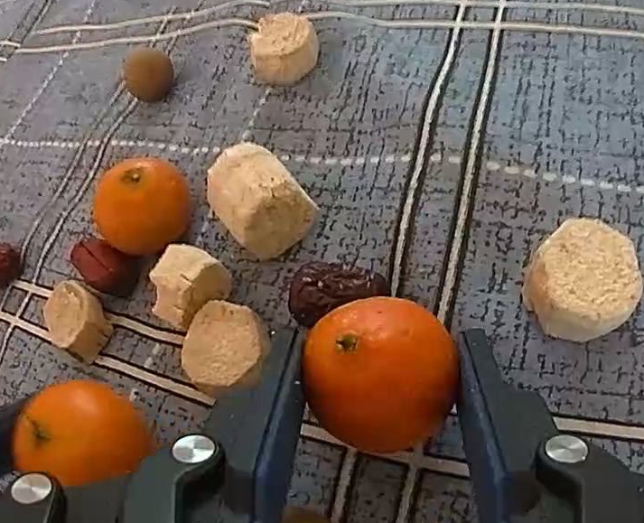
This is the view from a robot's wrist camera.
> How far away from the viewer does the spot at (259, 271) sit?
0.168 m
> Does the spot at (627, 33) lie beyond 0.098 m of the camera?
Yes
> Does the camera see the spot at (210, 346) from a shorter distance than the spot at (348, 365)?
No
> What's the distance to the spot at (159, 399) from the camera position?
0.156 m
> How much further from the lens than the spot at (634, 434) is the spot at (186, 159)?
0.091 m
